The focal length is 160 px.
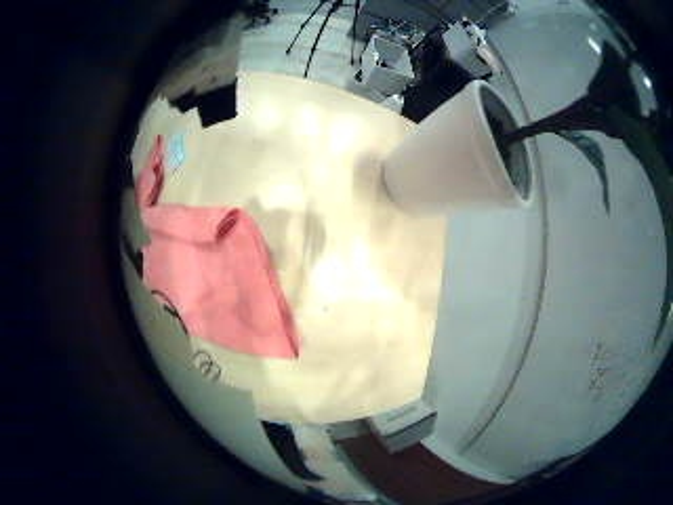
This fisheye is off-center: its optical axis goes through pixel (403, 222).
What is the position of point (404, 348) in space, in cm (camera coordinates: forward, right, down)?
(30.0, 0.3, 28.7)

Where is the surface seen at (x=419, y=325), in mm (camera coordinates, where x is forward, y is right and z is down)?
(324, 37, 238)

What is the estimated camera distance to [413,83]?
2.524ft

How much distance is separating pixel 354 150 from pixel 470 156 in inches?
8.23

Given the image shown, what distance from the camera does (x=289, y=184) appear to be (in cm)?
20.7

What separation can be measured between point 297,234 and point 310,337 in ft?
0.578

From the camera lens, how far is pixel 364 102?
28.2 centimetres

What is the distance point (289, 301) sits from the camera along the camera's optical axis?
19.4cm

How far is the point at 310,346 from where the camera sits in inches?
7.84

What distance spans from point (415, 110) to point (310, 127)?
3.319 feet

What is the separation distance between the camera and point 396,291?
298mm

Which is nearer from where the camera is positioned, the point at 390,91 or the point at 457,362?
the point at 457,362

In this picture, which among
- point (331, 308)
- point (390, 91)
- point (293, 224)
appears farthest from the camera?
point (390, 91)

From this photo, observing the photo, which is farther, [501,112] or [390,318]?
[390,318]

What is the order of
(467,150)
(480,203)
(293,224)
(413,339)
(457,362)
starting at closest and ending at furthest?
(467,150)
(480,203)
(293,224)
(413,339)
(457,362)

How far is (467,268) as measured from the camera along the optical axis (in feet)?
2.542

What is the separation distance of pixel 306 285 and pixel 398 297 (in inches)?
6.92

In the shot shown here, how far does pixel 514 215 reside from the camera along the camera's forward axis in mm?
615

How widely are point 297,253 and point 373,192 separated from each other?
165 millimetres

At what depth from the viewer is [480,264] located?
2.365 ft

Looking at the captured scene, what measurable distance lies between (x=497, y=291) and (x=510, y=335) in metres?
0.223

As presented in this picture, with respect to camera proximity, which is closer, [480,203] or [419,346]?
[480,203]

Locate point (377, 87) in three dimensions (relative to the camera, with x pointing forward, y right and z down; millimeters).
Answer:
(852, -177, -913)
